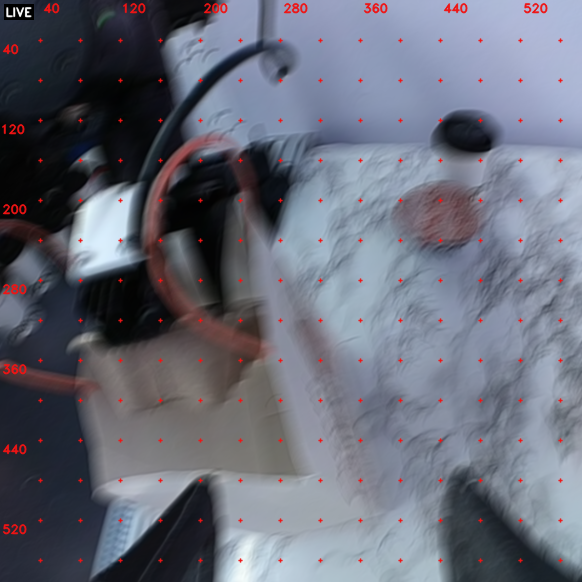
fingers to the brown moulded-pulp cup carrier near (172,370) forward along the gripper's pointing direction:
3.4 inches
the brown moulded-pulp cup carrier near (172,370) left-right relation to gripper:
left
